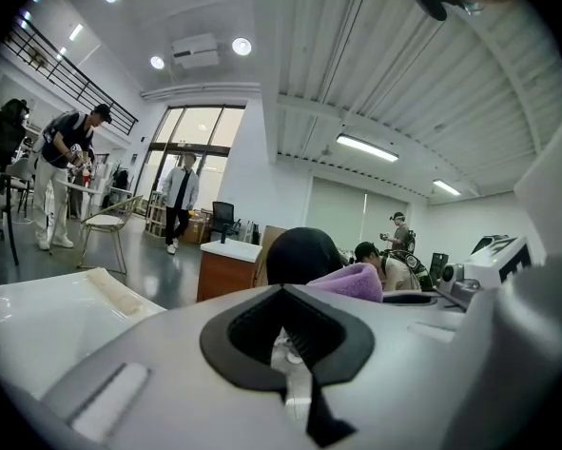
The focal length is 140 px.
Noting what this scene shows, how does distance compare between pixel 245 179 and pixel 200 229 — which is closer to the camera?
pixel 200 229

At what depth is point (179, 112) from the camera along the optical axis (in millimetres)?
3759

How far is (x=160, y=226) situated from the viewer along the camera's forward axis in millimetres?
2317

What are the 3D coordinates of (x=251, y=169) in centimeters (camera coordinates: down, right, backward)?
(-144.6, -77.6, -356.6)

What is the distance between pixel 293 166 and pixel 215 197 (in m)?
2.33

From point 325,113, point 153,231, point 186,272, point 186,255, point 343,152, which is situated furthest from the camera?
point 343,152

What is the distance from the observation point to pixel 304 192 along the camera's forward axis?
366.9 centimetres

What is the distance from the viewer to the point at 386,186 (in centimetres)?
380.3

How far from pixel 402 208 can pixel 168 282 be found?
19.445 ft

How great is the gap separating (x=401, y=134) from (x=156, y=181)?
6.37m

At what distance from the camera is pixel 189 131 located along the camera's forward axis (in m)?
3.77

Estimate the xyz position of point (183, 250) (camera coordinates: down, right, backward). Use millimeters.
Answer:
(451, -1636, -2136)

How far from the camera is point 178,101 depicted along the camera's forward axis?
349.6cm

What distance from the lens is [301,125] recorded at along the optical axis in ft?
7.58

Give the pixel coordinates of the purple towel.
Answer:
(351, 283)

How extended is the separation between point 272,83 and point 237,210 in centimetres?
281.0

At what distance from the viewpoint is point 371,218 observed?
3.89 meters
